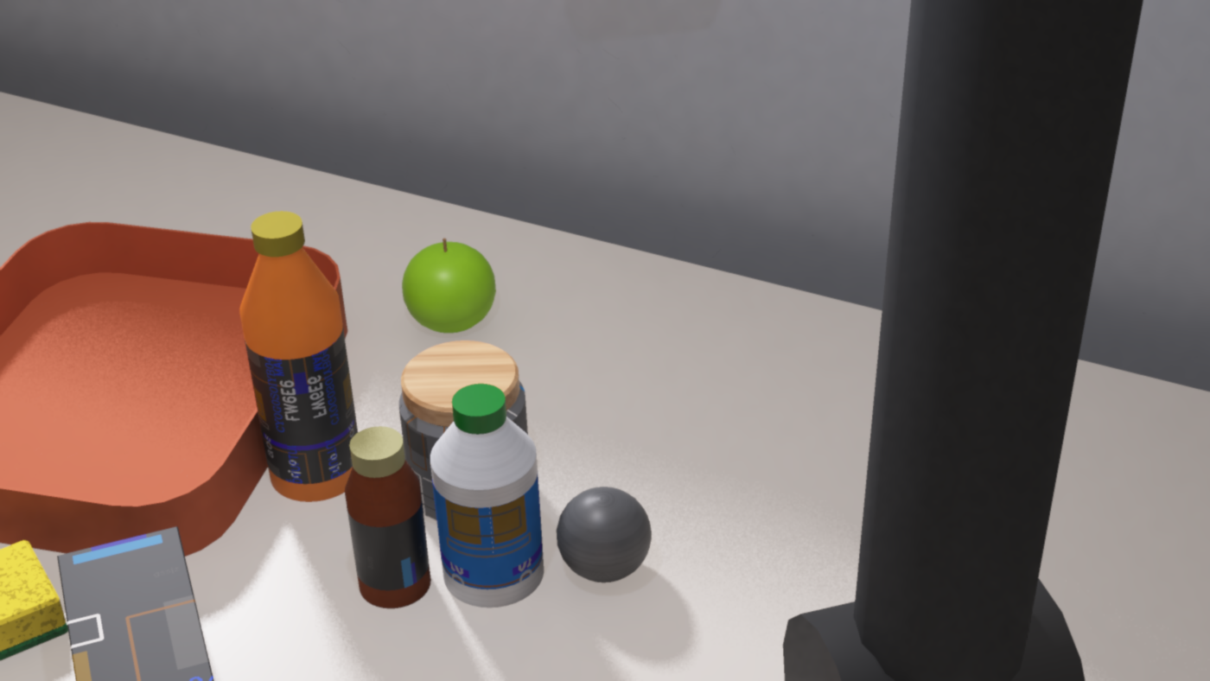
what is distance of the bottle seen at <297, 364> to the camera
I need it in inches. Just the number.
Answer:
41.6
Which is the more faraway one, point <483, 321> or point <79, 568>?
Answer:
point <483, 321>
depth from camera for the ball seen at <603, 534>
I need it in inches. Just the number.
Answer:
40.1
